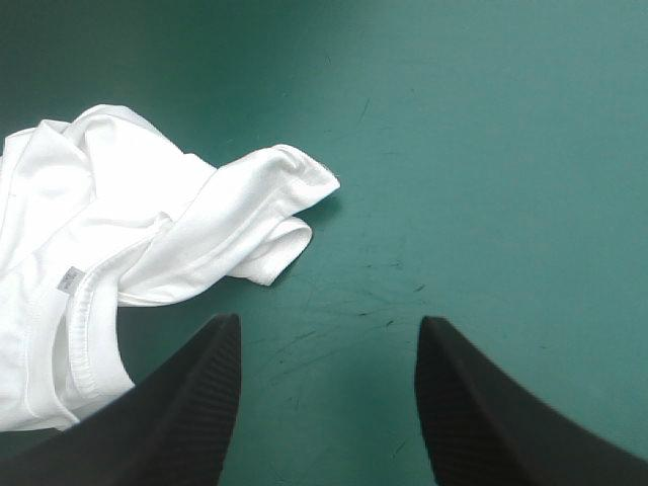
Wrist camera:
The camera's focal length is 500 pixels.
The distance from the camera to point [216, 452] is 0.101 meters.
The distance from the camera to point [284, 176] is 0.348 meters.
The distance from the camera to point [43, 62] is 0.426 meters.
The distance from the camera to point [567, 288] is 0.344 meters.
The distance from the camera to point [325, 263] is 0.363 meters.
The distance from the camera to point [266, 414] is 0.339 meters.
